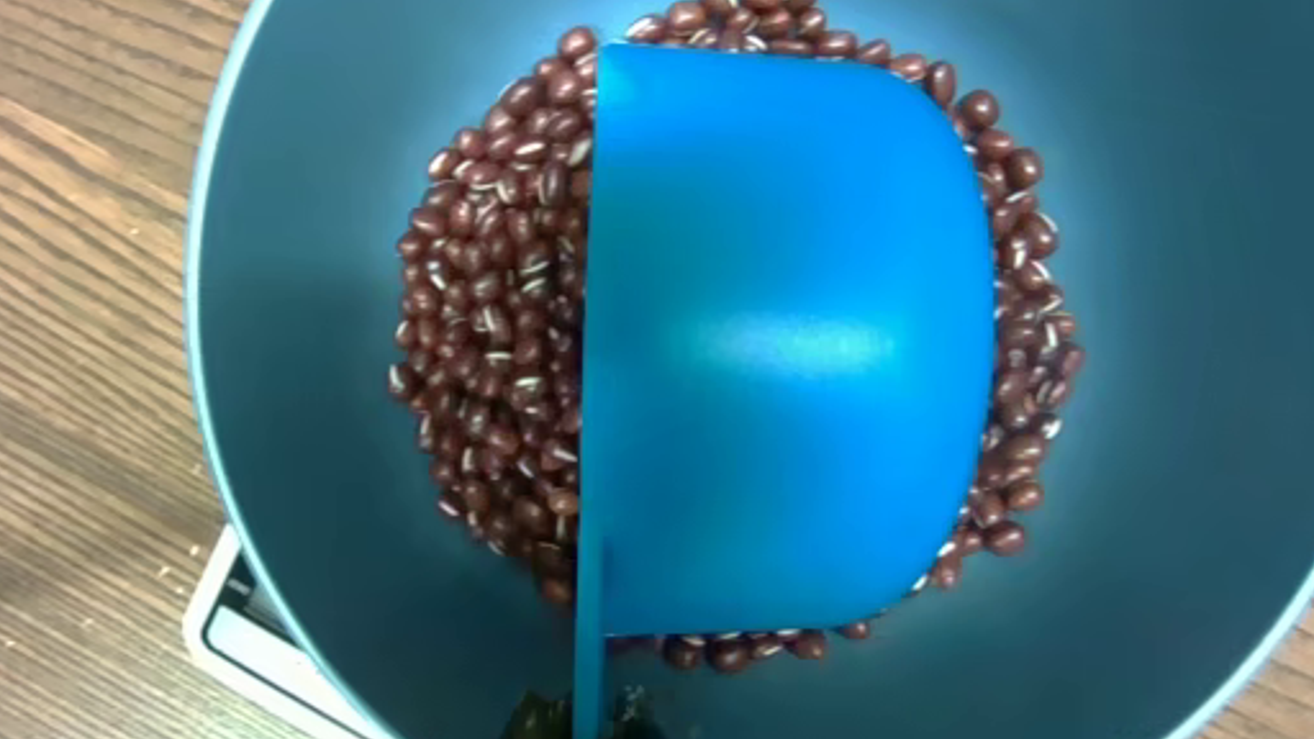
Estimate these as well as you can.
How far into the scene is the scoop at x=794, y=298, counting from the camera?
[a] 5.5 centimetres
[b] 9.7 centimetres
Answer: [b] 9.7 centimetres
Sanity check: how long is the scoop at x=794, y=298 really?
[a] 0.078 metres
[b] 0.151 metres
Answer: [a] 0.078 metres
